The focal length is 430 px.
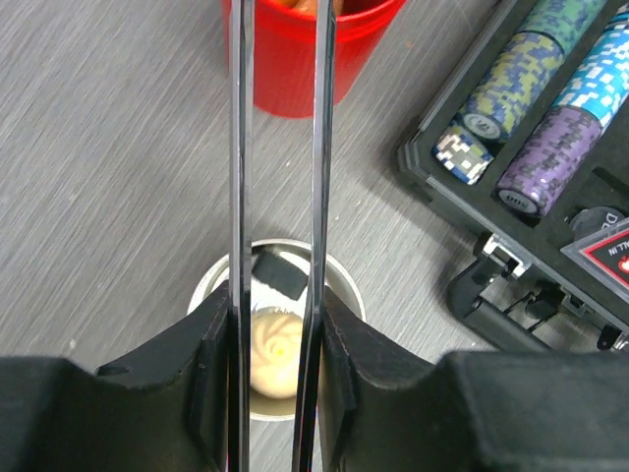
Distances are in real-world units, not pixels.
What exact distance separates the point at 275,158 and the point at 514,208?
0.181m

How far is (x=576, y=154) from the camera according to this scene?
0.974ft

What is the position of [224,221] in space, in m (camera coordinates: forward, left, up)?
(0.327, 0.070, 0.011)

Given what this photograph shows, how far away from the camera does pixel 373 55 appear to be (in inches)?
13.68

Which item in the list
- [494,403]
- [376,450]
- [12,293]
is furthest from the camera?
[12,293]

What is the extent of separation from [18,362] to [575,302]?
35.8 centimetres

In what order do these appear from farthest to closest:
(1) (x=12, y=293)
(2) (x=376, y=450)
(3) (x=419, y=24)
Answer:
(3) (x=419, y=24), (1) (x=12, y=293), (2) (x=376, y=450)

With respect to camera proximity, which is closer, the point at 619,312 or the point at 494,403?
the point at 494,403

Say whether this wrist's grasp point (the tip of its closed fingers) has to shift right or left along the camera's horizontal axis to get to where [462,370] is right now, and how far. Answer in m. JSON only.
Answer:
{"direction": "right", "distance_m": 0.026}

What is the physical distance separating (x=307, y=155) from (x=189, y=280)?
0.441ft

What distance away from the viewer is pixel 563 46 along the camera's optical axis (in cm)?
30.0

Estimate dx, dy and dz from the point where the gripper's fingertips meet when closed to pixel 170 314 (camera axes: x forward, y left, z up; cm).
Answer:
(17.1, 9.7, -4.2)

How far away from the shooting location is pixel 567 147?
0.296 metres

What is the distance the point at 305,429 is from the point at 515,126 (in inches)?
10.53

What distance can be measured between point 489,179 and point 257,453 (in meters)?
0.269

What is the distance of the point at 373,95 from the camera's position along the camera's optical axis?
0.347 meters

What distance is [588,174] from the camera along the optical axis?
0.318 m

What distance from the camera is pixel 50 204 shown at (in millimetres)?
306

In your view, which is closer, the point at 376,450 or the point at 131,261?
the point at 376,450

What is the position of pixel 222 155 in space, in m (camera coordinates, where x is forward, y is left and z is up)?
(0.327, 0.072, 0.062)

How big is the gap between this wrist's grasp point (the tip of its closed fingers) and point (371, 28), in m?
0.136

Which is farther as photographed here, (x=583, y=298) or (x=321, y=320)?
(x=583, y=298)

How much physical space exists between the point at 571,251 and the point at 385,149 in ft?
0.505

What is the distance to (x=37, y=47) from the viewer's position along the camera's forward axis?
30.5 centimetres

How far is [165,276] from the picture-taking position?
31.9 centimetres

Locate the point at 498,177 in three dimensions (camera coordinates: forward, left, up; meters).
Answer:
(0.307, -0.128, 0.041)

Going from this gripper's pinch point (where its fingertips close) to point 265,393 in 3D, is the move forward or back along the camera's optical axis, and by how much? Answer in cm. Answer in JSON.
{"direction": "forward", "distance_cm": 14.1}
